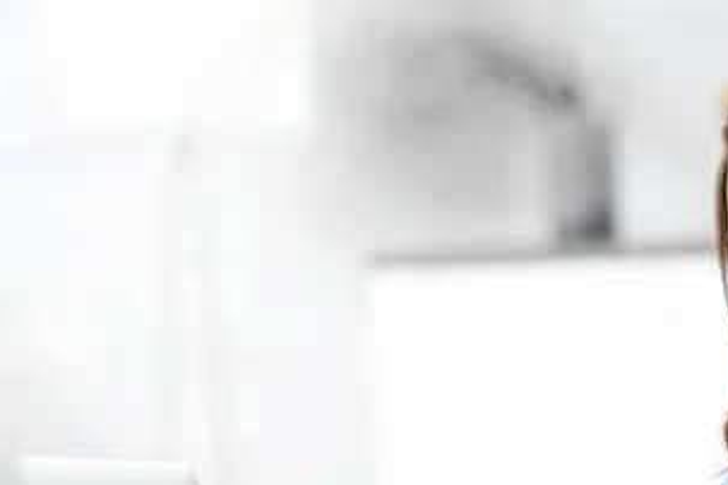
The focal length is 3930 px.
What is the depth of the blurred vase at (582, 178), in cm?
656.5
